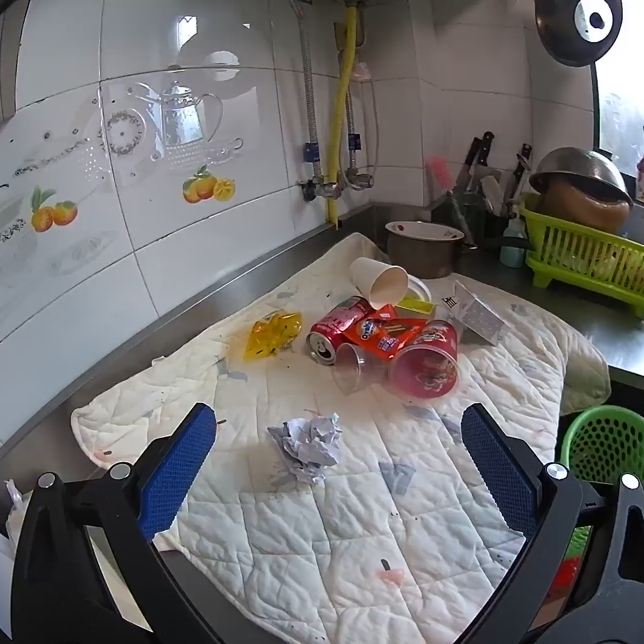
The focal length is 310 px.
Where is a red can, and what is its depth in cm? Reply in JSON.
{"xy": [326, 336], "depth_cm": 41.9}
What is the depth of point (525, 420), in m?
0.326
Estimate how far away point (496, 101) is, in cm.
63.7
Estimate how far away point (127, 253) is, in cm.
32.8
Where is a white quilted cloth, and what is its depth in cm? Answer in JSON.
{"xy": [295, 553], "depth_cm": 22.9}
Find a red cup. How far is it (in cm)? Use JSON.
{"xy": [425, 370], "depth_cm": 42.3}
